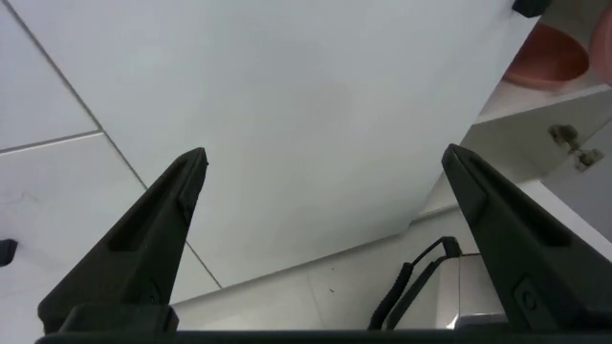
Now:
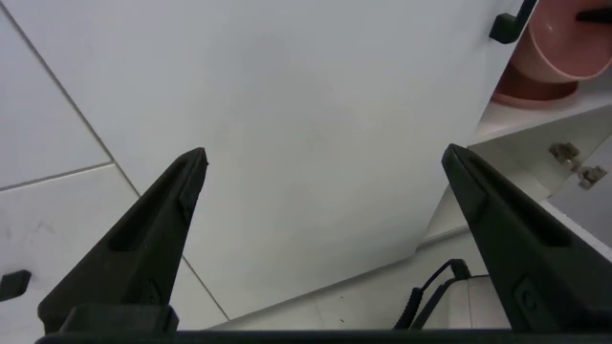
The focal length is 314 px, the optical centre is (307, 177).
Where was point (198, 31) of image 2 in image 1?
out of view
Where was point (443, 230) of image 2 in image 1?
[436, 207]
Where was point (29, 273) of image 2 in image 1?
[15, 242]
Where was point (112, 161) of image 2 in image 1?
[100, 130]
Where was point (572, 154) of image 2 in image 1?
[570, 136]
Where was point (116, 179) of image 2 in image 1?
[104, 149]
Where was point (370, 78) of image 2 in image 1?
[381, 50]
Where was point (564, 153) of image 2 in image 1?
[563, 135]
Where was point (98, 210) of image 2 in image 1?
[87, 181]
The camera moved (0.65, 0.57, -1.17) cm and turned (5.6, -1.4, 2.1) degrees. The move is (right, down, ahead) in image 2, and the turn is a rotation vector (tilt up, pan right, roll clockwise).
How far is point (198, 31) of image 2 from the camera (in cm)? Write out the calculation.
Match in image 1: out of view, so can't triangulate
Depth by eye ≈ 17.5 cm
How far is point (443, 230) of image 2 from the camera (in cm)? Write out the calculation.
Match in image 1: (436, 207)
Lens distortion: small
With the camera's turn undone = (436, 207) rotated by (-5.6, 1.4, -2.1) degrees = (449, 234)
Shift in x = 449 - 443 = 6 px, too small to triangulate
Depth by eye ≈ 64.1 cm
